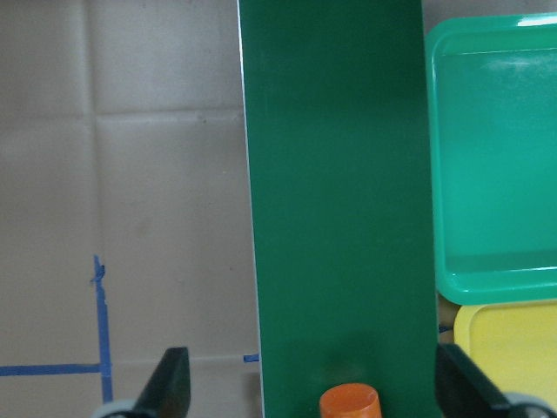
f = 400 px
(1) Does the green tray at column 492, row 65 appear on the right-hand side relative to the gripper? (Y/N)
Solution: Y
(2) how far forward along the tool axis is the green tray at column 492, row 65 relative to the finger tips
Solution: around 9.8 in
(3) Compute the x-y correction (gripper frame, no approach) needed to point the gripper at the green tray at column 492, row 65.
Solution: 7.7 in right; 7.0 in up
